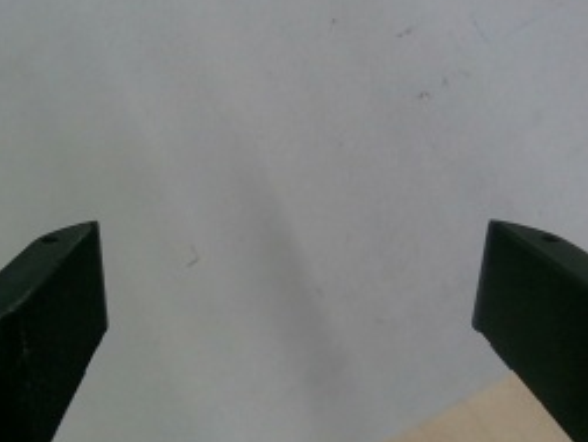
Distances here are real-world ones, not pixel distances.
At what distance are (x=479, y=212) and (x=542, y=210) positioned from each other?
25mm

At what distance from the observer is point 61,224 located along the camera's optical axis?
20.1cm

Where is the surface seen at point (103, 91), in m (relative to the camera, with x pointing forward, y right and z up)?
(0.204, -0.080, 0.054)

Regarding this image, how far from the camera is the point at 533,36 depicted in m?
0.216

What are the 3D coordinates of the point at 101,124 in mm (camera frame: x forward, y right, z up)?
(204, -81, 40)

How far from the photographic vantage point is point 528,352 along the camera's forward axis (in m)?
0.092

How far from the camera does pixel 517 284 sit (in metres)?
0.094

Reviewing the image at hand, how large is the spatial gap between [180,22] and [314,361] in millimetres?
151

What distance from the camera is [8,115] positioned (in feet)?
0.661

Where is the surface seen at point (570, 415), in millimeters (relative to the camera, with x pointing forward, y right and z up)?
(82, 43, -30)

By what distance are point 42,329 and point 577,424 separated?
82 millimetres

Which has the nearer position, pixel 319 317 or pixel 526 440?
pixel 319 317

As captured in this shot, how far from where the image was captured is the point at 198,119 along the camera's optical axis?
20.6 cm

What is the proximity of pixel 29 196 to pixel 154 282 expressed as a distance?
0.064 metres

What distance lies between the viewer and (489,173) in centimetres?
21.3

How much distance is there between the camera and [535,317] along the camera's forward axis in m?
0.090

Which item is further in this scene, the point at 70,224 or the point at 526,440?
the point at 526,440

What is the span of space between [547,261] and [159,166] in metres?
0.155

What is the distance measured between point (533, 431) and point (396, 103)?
0.154 meters

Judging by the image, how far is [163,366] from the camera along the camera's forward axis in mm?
202

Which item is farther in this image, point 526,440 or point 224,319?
point 526,440
